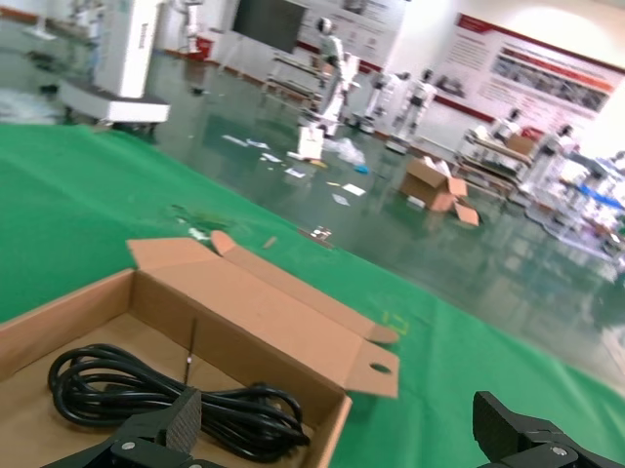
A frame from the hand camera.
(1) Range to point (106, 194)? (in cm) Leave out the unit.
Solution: 57.3
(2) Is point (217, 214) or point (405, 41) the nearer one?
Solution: point (217, 214)
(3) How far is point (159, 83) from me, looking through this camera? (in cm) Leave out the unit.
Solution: 465.5
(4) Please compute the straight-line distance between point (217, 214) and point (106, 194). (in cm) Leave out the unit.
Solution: 16.9
